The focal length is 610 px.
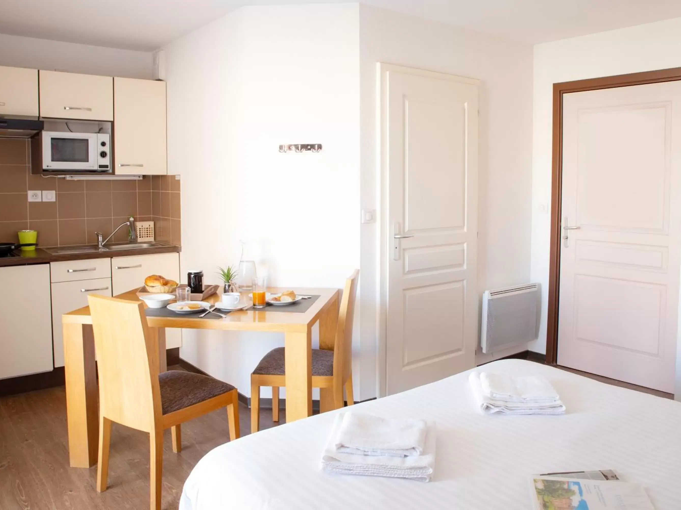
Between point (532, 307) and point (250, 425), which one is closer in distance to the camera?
point (250, 425)

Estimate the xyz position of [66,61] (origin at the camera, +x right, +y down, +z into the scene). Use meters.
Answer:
(-2.02, -1.42, 4.49)

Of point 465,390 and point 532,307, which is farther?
point 532,307

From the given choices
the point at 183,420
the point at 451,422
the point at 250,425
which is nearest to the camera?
the point at 451,422

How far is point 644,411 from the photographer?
2.02 meters

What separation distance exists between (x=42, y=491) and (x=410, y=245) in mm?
2382

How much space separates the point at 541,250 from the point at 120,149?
323cm

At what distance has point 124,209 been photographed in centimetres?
484

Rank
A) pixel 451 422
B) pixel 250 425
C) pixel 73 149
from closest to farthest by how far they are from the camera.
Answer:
pixel 451 422 < pixel 250 425 < pixel 73 149

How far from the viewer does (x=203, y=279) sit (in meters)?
3.53

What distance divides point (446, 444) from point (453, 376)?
0.58 meters

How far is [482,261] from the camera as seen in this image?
4.43m

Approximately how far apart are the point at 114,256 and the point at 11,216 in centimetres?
84

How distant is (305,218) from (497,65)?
6.10ft

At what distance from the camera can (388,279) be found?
3767 millimetres

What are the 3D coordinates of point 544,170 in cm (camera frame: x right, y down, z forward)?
(153, -64, 462)

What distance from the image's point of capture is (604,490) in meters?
1.49

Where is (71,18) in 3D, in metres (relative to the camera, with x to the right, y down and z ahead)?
(-1.70, -1.49, 3.84)

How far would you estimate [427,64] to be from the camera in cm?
388

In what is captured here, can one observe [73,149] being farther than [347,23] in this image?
Yes

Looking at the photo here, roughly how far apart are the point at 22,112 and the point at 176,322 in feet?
7.27

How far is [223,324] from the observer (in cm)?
275

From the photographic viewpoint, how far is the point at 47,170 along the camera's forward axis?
4172 mm
